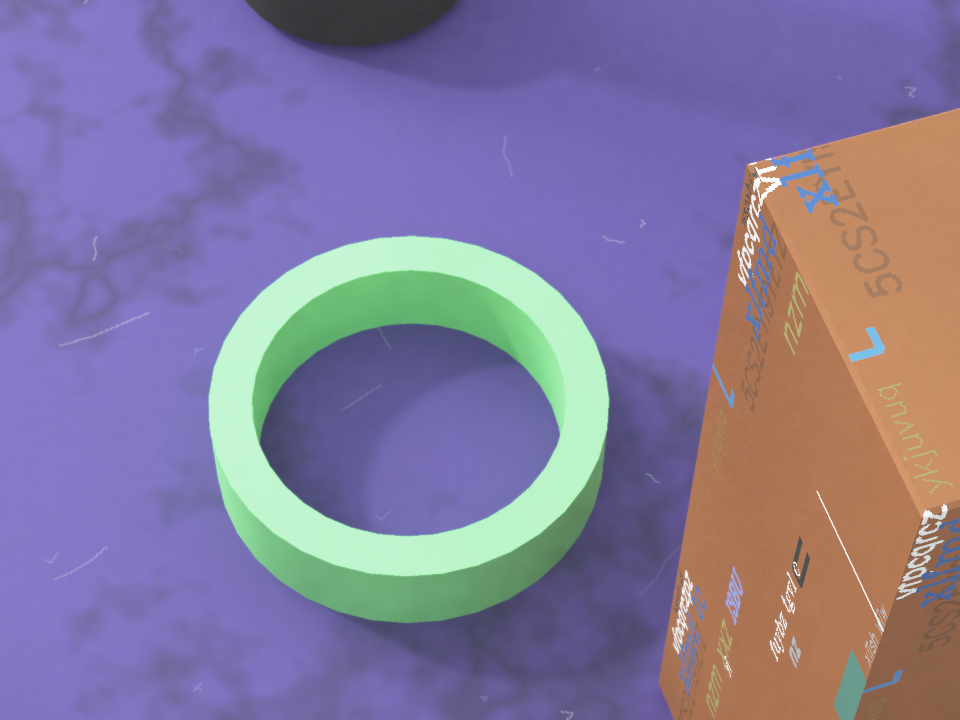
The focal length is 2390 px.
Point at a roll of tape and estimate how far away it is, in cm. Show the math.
Position in the image: (393, 297)
Endpoints: (210, 414), (604, 444)
Size in the image = √((604 - 210)² + (444 - 414)²) = 395 px
True size ≈ 9.5 cm
Distance = focal length · true size / size in the image = 2390 · 9.5 / 395 = 57.5 cm
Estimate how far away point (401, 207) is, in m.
0.640
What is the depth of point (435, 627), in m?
0.572
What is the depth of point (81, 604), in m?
0.574
